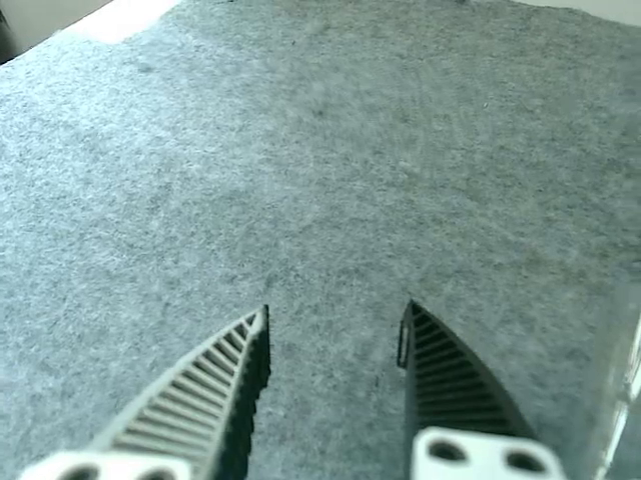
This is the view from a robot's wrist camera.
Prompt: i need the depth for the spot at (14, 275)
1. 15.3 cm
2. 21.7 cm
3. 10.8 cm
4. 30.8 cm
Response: 2

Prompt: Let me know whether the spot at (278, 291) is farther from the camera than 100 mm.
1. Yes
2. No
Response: 1

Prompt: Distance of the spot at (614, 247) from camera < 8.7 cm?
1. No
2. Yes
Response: 1

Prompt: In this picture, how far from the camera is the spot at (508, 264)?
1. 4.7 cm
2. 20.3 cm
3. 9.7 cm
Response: 2

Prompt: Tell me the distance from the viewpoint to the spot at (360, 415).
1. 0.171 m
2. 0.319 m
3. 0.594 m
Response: 1

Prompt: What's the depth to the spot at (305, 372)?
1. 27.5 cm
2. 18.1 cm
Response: 2

